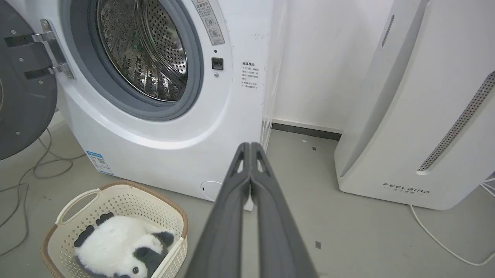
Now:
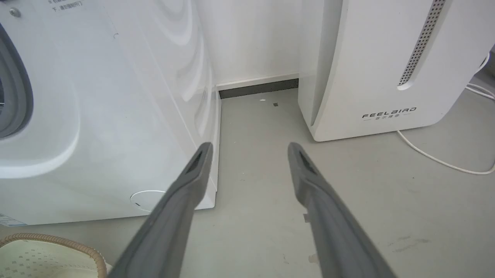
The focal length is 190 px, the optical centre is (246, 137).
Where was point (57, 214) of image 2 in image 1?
[142, 175]
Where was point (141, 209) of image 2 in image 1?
[203, 194]
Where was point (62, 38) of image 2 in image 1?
[235, 96]
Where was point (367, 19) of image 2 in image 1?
[404, 121]
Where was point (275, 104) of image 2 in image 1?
[314, 148]
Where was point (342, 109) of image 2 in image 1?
[369, 173]
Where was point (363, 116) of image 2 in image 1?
[384, 183]
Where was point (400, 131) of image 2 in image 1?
[412, 206]
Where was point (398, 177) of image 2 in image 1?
[399, 241]
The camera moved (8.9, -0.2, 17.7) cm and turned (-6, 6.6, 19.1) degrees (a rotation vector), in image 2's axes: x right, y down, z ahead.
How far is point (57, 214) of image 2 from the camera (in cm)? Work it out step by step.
Same point in image 1: (142, 175)
Lens distortion: too large to triangulate
Estimated depth ~ 44.7 cm
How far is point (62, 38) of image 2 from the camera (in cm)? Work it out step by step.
Same point in image 1: (235, 96)
Lens distortion: too large to triangulate
Estimated depth ~ 18.0 cm
